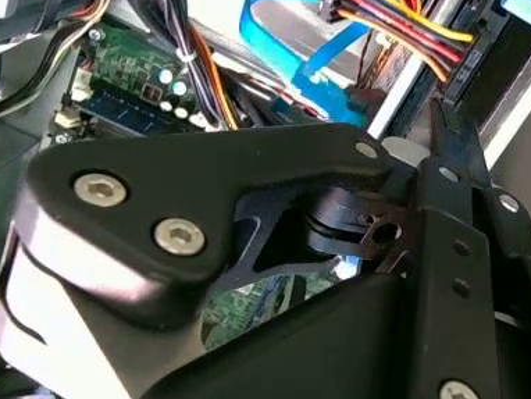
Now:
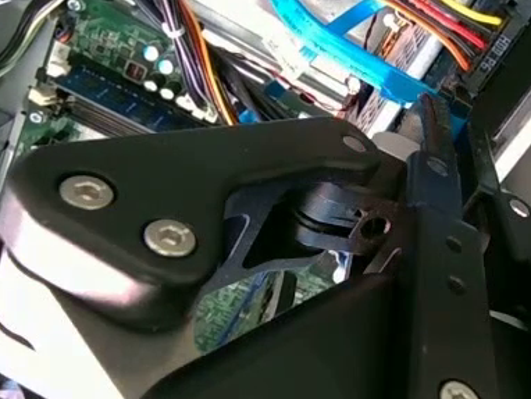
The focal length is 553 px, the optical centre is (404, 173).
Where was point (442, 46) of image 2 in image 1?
[424, 62]
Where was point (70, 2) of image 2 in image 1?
[91, 32]
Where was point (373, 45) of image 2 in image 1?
[368, 60]
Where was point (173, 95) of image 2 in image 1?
[186, 113]
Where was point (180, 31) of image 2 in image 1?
[192, 55]
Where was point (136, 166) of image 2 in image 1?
on the gripper
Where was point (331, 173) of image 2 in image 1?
moved
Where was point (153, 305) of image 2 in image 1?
on the gripper
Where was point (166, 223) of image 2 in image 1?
on the gripper
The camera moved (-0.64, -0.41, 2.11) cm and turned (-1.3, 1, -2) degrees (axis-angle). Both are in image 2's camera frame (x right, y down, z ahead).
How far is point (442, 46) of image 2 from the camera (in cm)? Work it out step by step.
Same point in image 1: (424, 62)
Lens distortion: small
Corrected for the turn = (424, 62) rotated by (1.3, -1, 2) degrees = (419, 50)
Shift in x = 419 - 442 = -23 px
Pixels from centre = 419 - 404 = 15 px
Depth = (focal length × move right - pixels from centre × move ahead) / shift = (553 × (-0.64) - 15 × 2.11) / (-23) = (-353.92 - 31.65) / (-23) = -385.57 / (-23) = 16.8 cm
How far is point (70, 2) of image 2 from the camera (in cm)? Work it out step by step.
Same point in image 1: (91, 32)
Lens distortion: small
Corrected for the turn = (91, 32) rotated by (1.3, -1, 2) degrees = (82, 6)
Shift in x = 82 - 70 = 12 px
Pixels from centre = 82 - 404 = -322 px
Depth = (focal length × move right - pixels from centre × move ahead) / shift = (553 × (-0.64) - (-322) × 2.11) / 12 = (-353.92 - (-679.42)) / 12 = 325.5 / 12 = 27.1 cm
